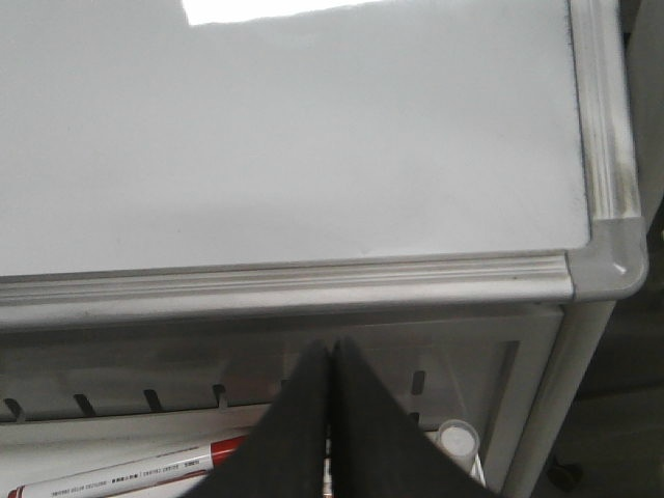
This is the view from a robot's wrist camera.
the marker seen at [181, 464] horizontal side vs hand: left
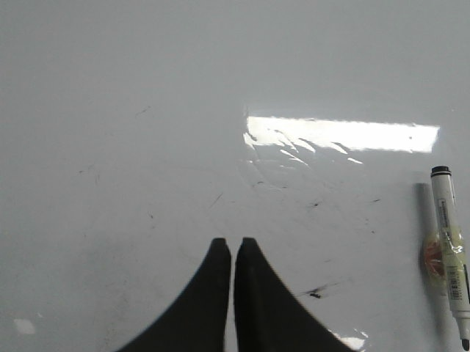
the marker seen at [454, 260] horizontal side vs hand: right
